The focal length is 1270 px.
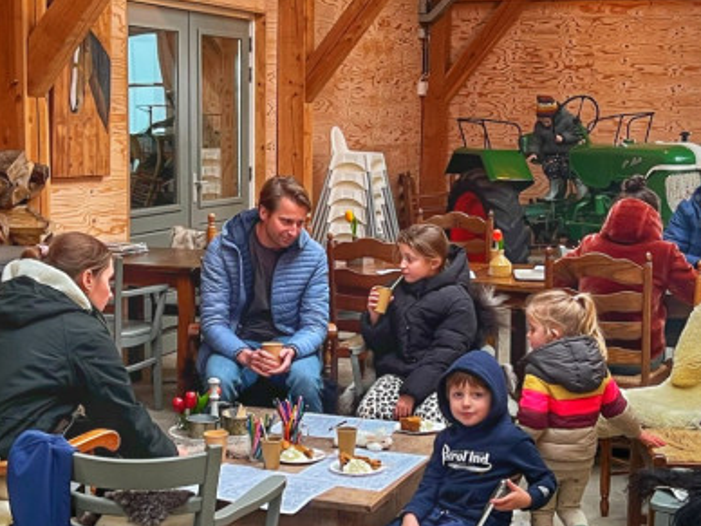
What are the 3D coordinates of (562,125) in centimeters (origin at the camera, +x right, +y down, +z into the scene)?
(172, -111, 1033)

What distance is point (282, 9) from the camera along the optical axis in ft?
29.5

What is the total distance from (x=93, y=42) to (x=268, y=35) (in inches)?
89.0

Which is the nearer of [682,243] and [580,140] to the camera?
[682,243]

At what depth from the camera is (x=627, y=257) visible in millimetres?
5549

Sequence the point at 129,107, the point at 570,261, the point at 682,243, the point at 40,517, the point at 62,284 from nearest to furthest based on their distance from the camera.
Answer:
1. the point at 40,517
2. the point at 62,284
3. the point at 570,261
4. the point at 682,243
5. the point at 129,107

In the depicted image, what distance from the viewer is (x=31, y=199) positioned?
19.3 feet

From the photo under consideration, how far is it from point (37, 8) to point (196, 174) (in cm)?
224

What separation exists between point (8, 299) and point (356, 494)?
3.50 feet

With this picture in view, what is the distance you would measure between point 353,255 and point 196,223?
2.67 meters

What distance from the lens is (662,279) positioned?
553 centimetres

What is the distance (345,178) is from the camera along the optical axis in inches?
368

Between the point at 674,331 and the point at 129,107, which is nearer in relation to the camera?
the point at 674,331

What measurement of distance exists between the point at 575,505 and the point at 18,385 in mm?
1641

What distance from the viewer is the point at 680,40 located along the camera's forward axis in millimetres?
12048

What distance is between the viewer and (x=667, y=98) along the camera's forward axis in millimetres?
12145

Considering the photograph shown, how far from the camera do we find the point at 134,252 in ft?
20.5

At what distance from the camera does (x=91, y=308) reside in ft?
11.1

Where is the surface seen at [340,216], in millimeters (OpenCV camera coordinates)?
(-74, -341, 9274)

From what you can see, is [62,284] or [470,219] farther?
[470,219]

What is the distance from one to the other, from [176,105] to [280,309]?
127 inches

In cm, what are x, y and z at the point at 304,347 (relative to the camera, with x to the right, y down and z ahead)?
(-18, 33, 496)

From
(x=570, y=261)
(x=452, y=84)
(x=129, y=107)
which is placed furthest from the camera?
(x=452, y=84)
